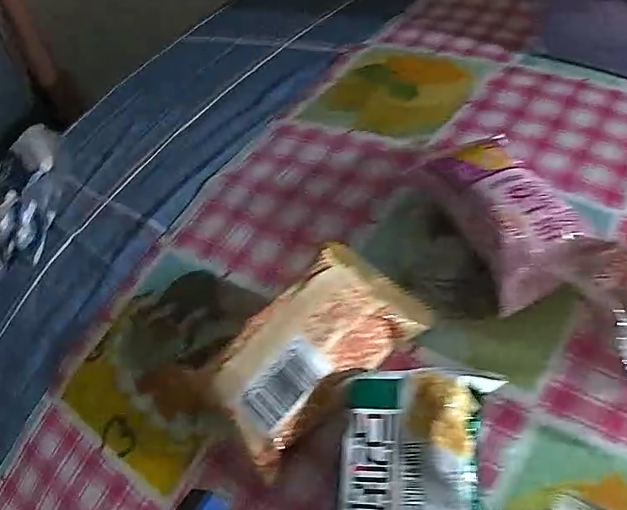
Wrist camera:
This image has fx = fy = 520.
### Give me the direct distance from the surface at (x=134, y=115) to the surface at (x=362, y=281). Answer in inches.
14.7 in.

### Which lies at a shorter distance from the camera: the surface at (x=134, y=115) or the surface at (x=306, y=479)?
The surface at (x=306, y=479).

### i need the depth for the surface at (x=377, y=494)
Answer in inches.
6.7 in.

### What distance separates the surface at (x=305, y=257) from the camera? Answer in inches.
11.4 in.

### Estimate the true distance between the surface at (x=377, y=494) and the surface at (x=43, y=45). Answer in inches.
60.1 in.

